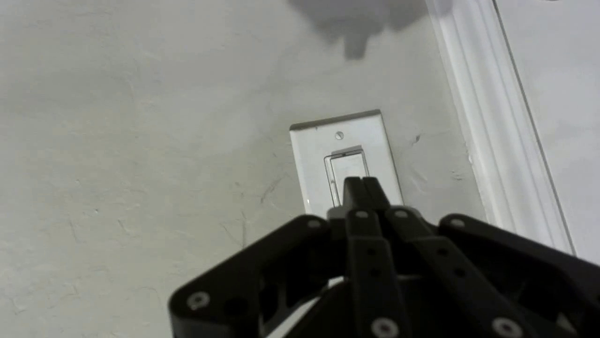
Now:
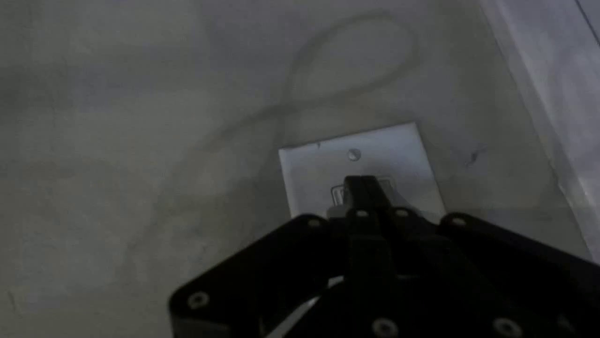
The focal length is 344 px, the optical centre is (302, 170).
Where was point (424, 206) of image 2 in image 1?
[382, 171]
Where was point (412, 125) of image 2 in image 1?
[378, 116]
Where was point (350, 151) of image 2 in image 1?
[337, 133]
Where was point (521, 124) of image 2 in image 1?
[449, 117]
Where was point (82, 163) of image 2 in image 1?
[157, 137]
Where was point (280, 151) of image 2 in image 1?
[290, 132]
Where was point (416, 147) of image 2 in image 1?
[380, 132]
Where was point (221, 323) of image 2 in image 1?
on the gripper
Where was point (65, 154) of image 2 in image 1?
[145, 131]
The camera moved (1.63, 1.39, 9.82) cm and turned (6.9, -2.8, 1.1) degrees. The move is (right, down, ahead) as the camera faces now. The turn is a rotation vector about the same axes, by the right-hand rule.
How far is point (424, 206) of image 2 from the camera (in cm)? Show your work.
In image 1: (382, 171)
Lens distortion: small
Without the rotation = (382, 171) rotated by (-6.9, 2.8, -1.1) degrees = (401, 211)
Parallax in x = 401 − 424 = -23 px
Pixels from centre = 401 − 302 = 99 px
Depth = (focal length × move right − pixels from centre × move ahead) / parallax = (344 × 1.63 − 99 × 9.82) / (-23) = (560.72 − 972.18) / (-23) = -411.46 / (-23) = 17.9 cm
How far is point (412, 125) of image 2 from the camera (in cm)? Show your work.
In image 1: (378, 116)
Lens distortion: small
Without the rotation = (378, 116) rotated by (-6.9, 2.8, -1.1) degrees = (394, 156)
Parallax in y = 156 − 125 = 31 px
Pixels from centre = 156 − 170 = -14 px
Depth = (focal length × move down − pixels from centre × move ahead) / parallax = (344 × 1.39 − (-14) × 9.82) / 31 = (478.16 − (-137.48)) / 31 = 615.64 / 31 = 19.9 cm
